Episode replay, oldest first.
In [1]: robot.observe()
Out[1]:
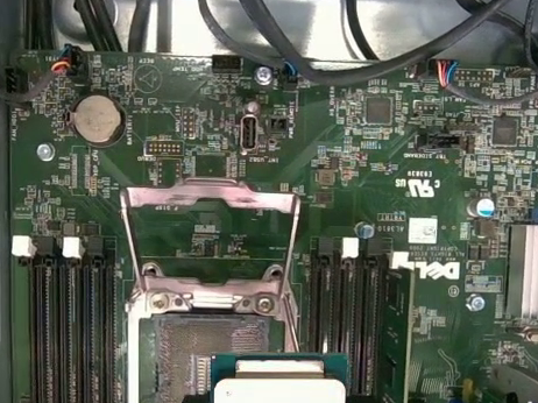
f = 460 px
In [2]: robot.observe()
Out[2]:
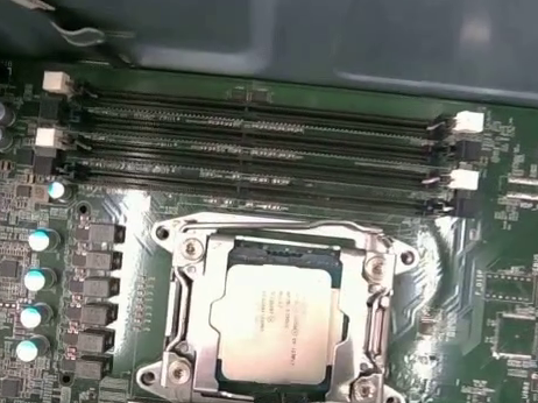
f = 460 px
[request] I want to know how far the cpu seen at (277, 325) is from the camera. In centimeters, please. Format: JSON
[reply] {"value_cm": 16.8}
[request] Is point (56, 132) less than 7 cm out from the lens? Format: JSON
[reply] {"value": false}
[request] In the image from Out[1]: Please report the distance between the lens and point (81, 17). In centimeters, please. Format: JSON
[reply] {"value_cm": 21.3}
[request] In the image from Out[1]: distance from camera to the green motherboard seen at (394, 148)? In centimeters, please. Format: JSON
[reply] {"value_cm": 21.3}
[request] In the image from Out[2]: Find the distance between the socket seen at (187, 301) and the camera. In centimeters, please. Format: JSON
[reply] {"value_cm": 17.1}
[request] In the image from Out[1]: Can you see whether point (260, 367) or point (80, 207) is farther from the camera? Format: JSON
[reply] {"value": "point (80, 207)"}
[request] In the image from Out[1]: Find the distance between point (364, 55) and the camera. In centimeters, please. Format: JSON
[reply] {"value_cm": 21.7}
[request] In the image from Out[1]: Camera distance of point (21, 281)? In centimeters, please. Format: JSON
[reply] {"value_cm": 20.0}
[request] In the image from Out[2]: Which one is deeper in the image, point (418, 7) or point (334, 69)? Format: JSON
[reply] {"value": "point (334, 69)"}
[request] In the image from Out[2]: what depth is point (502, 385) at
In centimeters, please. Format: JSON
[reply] {"value_cm": 17.6}
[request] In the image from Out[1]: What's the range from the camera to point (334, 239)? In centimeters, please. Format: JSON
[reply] {"value_cm": 20.3}
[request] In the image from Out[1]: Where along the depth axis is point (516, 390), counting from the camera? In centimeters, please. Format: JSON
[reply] {"value_cm": 17.4}
